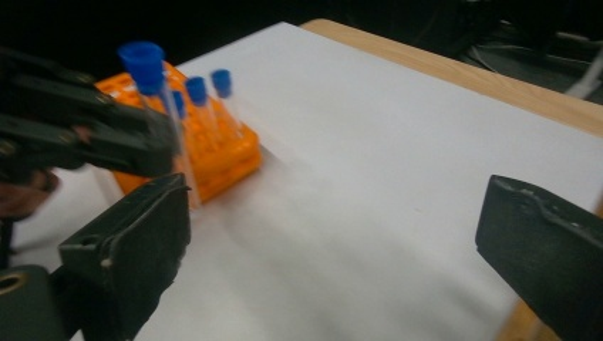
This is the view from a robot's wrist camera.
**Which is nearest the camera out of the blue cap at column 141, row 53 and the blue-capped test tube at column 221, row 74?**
the blue cap

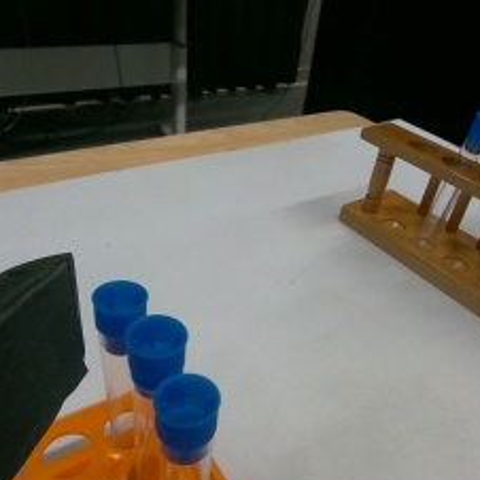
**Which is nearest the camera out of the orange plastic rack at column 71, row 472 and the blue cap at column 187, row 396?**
the blue cap

